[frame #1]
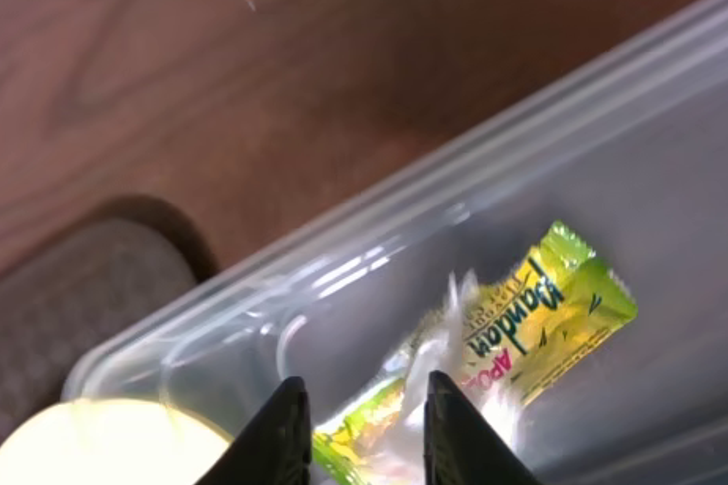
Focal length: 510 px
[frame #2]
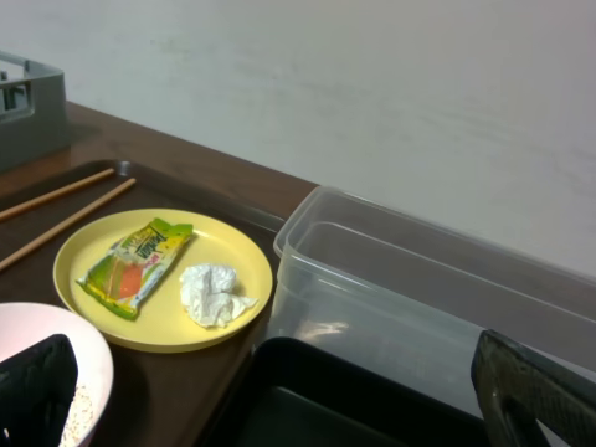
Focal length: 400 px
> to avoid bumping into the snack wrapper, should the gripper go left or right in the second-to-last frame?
left
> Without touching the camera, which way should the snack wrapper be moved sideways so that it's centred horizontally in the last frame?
right
